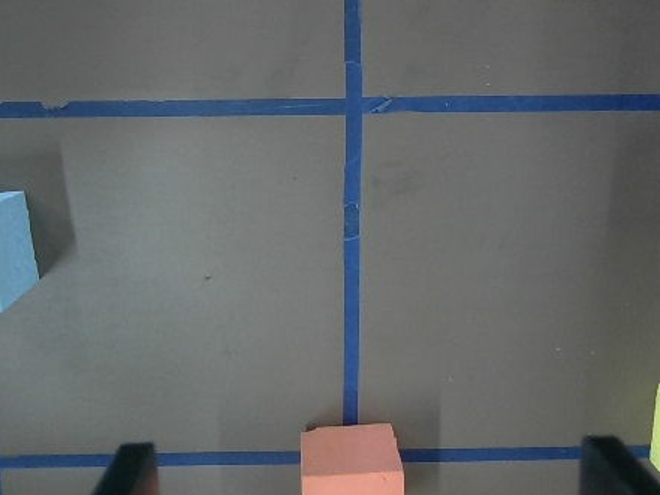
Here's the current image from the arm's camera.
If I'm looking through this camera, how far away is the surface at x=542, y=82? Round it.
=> 42cm.
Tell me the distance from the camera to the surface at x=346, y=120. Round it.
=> 43cm.
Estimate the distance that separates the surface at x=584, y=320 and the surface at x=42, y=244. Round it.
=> 36cm.
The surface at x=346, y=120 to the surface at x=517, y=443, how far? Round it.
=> 25cm.
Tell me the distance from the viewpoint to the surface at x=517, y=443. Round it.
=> 49cm.
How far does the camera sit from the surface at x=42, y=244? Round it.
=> 44cm.
